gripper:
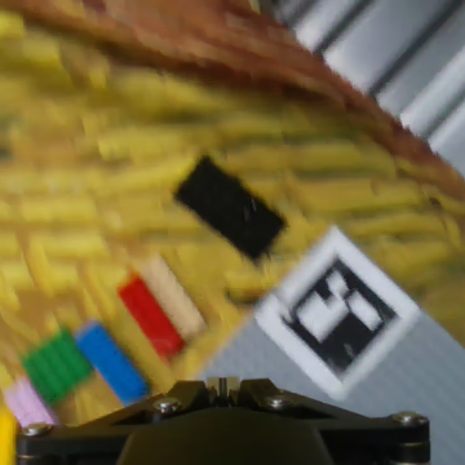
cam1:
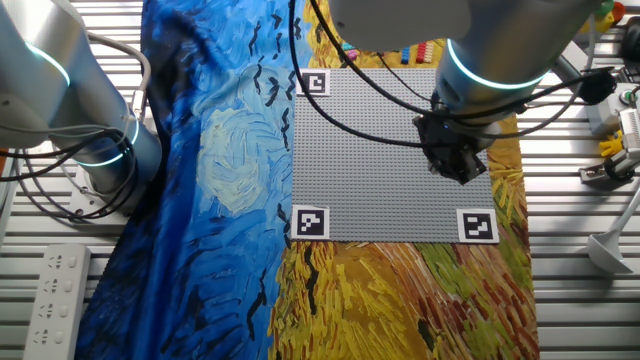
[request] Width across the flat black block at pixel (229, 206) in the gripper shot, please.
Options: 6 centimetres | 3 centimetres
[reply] 3 centimetres
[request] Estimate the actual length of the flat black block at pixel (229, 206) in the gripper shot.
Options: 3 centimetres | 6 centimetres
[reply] 6 centimetres
